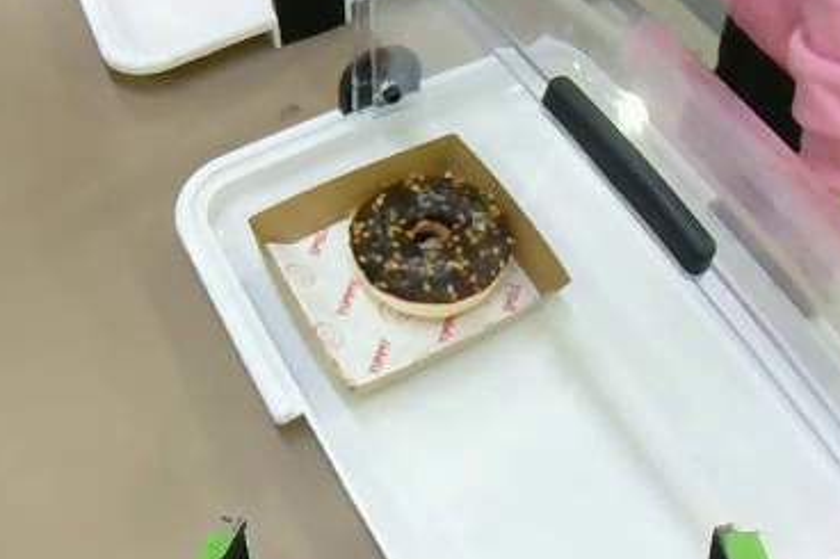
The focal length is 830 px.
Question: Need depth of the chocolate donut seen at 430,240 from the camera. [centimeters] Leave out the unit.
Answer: 47.6

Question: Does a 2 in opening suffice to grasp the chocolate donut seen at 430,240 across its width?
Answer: No

